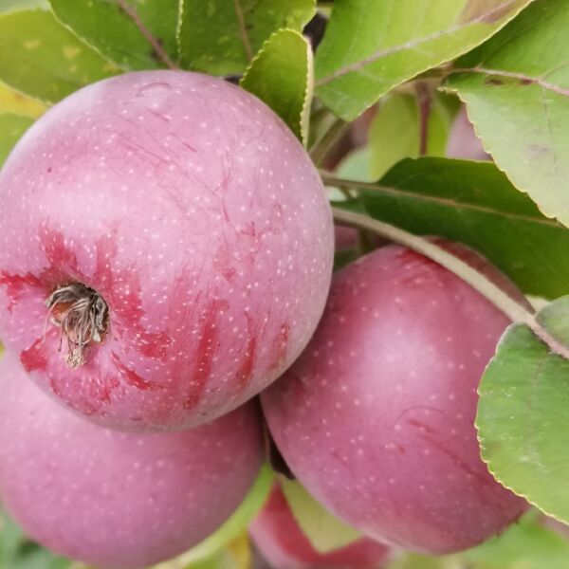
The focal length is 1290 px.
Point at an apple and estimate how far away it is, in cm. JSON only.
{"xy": [395, 403], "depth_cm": 28.9}
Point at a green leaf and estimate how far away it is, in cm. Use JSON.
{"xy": [284, 79], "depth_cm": 28.4}
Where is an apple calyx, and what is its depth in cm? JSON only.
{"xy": [78, 319], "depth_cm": 26.6}
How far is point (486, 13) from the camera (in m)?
0.269
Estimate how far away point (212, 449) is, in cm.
32.2
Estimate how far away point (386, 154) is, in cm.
43.2
